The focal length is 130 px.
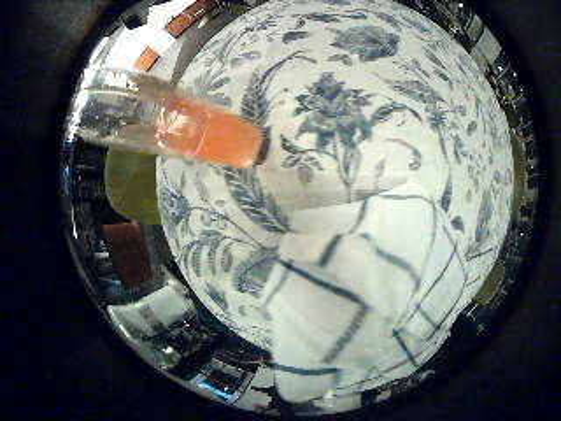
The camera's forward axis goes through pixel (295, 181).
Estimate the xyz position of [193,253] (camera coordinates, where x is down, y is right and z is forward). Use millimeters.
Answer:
(96, -130, 119)

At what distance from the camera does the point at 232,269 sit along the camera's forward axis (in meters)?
0.11

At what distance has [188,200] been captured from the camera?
0.12 metres

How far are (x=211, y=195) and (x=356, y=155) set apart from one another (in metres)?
0.14

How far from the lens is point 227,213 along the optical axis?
0.12 meters

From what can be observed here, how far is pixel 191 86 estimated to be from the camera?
13.7 centimetres

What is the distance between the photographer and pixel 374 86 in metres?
0.10

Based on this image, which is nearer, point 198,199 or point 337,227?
point 337,227

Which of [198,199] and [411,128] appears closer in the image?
[411,128]

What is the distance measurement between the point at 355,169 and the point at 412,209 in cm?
5.3

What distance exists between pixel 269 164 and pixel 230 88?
10.7 centimetres

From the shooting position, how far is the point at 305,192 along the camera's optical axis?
107mm

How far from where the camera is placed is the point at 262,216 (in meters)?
0.11

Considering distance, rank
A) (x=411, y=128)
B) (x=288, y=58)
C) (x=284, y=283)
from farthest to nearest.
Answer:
1. (x=288, y=58)
2. (x=411, y=128)
3. (x=284, y=283)

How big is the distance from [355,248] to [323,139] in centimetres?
8.5

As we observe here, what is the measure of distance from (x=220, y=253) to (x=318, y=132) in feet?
0.51

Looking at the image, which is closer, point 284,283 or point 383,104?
point 284,283

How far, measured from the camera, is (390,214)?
64 mm

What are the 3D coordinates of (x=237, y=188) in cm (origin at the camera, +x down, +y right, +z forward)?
(1.1, -5.7, 11.6)

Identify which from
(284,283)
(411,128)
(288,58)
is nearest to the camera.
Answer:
(284,283)

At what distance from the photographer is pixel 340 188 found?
10.3 cm

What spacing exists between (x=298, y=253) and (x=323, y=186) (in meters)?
0.06

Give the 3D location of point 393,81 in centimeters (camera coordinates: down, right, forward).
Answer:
(-10.1, 10.1, 9.9)
